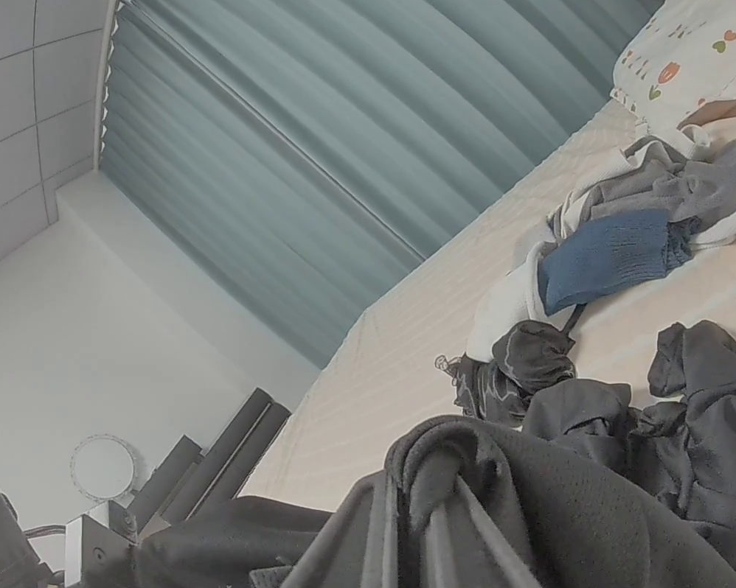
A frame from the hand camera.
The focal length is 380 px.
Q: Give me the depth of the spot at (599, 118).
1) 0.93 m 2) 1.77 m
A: 1
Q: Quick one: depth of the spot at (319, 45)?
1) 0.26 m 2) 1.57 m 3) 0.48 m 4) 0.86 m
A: 2
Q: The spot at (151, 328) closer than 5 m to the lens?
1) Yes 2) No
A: 1
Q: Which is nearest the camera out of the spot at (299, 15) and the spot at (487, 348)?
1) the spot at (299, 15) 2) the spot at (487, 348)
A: 2
